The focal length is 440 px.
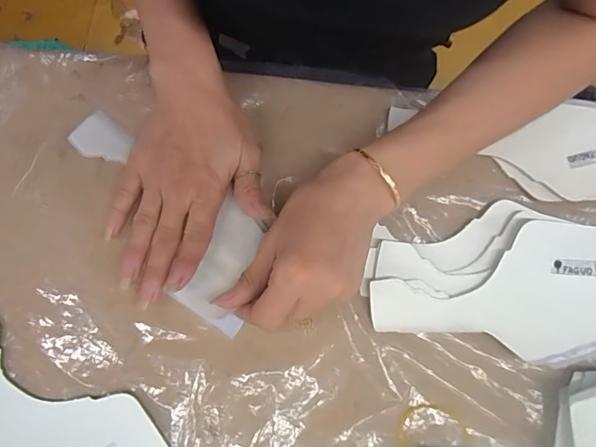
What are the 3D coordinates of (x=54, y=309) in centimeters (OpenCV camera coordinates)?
(-16.9, 5.9, 28.7)

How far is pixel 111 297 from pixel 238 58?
22.5 centimetres

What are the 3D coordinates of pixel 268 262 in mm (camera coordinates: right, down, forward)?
(-20, 26, 294)

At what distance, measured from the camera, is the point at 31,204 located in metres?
0.31

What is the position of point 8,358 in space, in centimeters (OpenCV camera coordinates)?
(-19.5, 9.1, 27.4)

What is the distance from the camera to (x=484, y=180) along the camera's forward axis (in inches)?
15.04

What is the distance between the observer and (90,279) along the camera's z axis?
0.29m

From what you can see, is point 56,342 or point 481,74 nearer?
point 56,342

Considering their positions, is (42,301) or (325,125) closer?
(42,301)

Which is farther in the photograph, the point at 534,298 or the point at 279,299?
the point at 534,298

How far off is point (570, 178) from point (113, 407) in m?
0.38

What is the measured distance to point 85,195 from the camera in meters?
0.32

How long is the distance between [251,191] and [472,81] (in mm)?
167

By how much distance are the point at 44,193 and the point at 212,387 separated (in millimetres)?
187

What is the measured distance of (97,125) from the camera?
0.33 metres

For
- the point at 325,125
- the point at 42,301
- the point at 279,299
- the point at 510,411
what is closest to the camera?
the point at 279,299

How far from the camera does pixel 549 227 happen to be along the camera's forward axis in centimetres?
35.1

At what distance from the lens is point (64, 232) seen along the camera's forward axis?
30.6 centimetres

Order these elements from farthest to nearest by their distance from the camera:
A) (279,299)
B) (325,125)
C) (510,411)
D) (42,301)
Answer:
(325,125)
(510,411)
(42,301)
(279,299)

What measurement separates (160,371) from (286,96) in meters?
0.23

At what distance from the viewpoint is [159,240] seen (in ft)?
0.99

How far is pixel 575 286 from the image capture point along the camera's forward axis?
1.130ft

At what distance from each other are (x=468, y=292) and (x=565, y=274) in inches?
2.80
